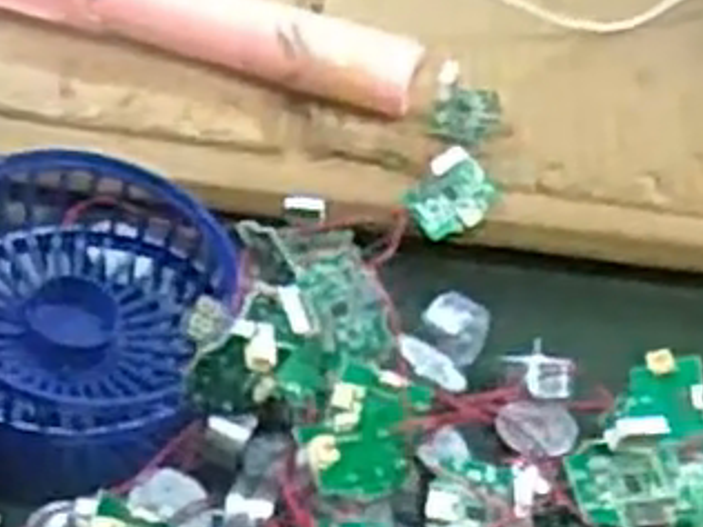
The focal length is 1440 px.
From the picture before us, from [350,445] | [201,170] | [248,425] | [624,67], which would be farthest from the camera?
[624,67]

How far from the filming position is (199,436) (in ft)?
1.31

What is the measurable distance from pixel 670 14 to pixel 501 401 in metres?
0.24

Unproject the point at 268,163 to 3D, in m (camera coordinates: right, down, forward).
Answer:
(-0.029, -0.035, 0.506)

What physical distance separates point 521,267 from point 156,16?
0.16 meters

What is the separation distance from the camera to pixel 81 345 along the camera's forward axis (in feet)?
1.35

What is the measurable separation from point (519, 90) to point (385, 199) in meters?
0.09

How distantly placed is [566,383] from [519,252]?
0.08 m

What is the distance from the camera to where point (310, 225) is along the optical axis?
49.2 cm

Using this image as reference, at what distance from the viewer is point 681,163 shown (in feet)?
1.75

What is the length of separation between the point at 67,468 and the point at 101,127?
0.16 m

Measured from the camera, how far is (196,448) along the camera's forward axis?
1.313ft

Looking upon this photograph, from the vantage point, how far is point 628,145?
535mm

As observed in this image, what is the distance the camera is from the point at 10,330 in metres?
0.41

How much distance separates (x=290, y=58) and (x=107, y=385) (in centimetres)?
15.8

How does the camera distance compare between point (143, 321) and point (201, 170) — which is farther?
point (201, 170)

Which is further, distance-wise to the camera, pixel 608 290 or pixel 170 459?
pixel 608 290

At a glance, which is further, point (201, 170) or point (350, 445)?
point (201, 170)

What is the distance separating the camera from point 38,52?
0.53m

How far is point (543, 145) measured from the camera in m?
0.53

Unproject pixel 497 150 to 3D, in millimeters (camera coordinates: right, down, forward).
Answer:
(51, -40, 521)

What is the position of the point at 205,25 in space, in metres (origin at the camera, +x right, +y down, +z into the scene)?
(-0.052, -0.085, 0.518)

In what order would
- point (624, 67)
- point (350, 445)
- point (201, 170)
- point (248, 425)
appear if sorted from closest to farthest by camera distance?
point (350, 445)
point (248, 425)
point (201, 170)
point (624, 67)
